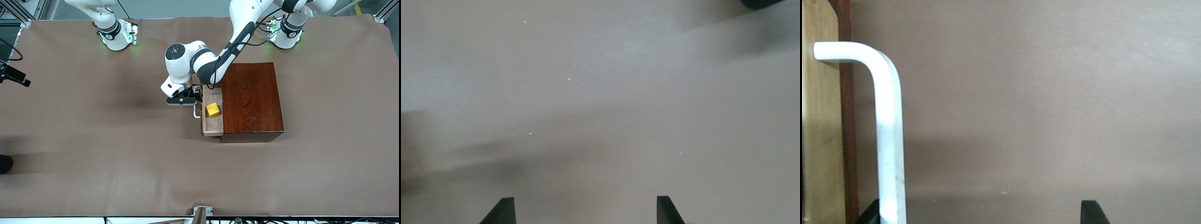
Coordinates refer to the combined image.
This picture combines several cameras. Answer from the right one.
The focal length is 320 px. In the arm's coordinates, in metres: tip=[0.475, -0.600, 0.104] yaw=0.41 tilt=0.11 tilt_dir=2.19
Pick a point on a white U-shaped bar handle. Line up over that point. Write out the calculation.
White U-shaped bar handle: at (889, 149)
Spot straight below the gripper: (999, 179)
Gap right in the image ≈ -0.036 m
Gap up in the image ≈ 0.043 m
Image right, in the arm's axes = (cos(yaw), sin(yaw)) = (cos(0.41), sin(0.41)) = (0.917, 0.399)
Image up, in the arm's axes = (-sin(yaw), cos(yaw)) = (-0.399, 0.917)
Move = gap right × image right + gap up × image up = -0.036 × (0.917, 0.399) + 0.043 × (-0.399, 0.917) = (-0.050, 0.025) m
Goal = tip + move = (0.475, -0.600) + (-0.050, 0.025) = (0.425, -0.575) m
Distance to move = √((-0.050)² + 0.025²) = 0.056 m
Already lined up (within 0.02 m)? 0.056 ≥ 0.02, so no
